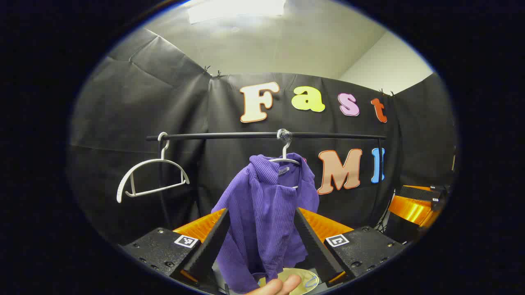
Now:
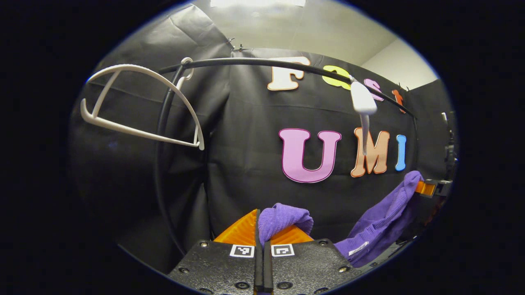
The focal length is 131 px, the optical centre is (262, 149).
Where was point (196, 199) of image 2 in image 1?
[191, 214]
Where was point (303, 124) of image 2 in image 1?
[272, 152]
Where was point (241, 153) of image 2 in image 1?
[221, 178]
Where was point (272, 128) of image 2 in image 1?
[246, 157]
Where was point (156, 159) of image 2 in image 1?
[162, 199]
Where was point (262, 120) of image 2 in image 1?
[237, 150]
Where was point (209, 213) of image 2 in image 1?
hidden
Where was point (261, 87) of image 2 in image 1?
[235, 119]
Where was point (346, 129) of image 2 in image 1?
[312, 153]
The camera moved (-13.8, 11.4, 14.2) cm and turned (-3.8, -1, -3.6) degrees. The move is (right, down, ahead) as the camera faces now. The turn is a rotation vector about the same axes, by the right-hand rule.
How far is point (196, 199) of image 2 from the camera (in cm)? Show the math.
Same point in image 1: (191, 214)
Lens distortion: too large to triangulate
Depth by eye: about 50.0 cm
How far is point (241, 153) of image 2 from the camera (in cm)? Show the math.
Same point in image 1: (221, 178)
Lens distortion: too large to triangulate
Depth by eye: about 59.7 cm
